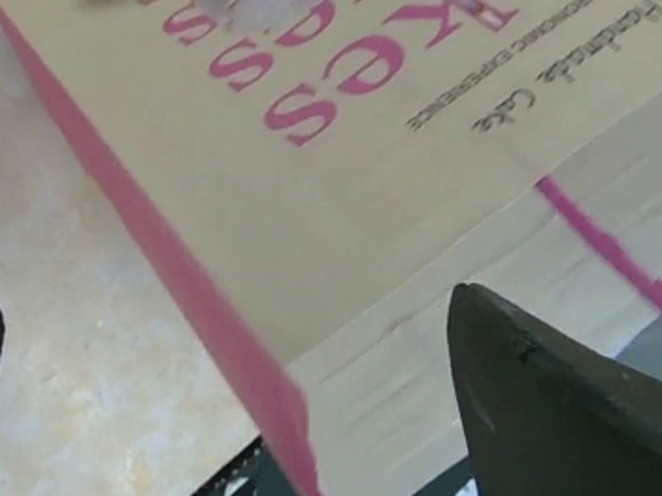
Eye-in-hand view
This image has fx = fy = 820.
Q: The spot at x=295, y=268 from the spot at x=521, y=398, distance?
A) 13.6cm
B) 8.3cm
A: B
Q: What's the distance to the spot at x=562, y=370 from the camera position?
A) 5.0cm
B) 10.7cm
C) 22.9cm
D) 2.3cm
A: B
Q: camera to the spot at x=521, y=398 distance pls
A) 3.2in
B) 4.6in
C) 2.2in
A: B
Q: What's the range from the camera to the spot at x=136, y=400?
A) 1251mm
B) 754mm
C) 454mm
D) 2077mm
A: C
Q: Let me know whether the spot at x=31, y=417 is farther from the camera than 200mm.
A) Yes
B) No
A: A
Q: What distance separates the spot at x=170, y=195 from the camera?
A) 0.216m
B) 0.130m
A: A
